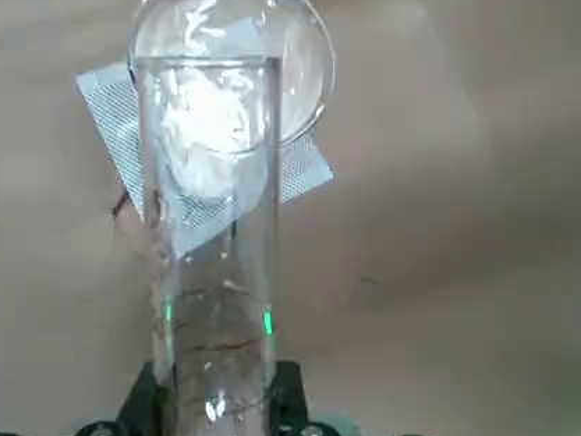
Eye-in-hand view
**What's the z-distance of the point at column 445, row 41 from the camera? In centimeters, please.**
approx. 57.0 centimetres

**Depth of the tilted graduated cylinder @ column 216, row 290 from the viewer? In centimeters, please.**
approx. 13.6 centimetres

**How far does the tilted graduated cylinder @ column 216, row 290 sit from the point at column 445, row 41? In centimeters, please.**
approx. 51.1 centimetres

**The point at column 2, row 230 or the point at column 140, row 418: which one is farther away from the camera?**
the point at column 2, row 230

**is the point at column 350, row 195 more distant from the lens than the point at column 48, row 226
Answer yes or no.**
yes

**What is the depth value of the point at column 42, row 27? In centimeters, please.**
approx. 46.3 centimetres

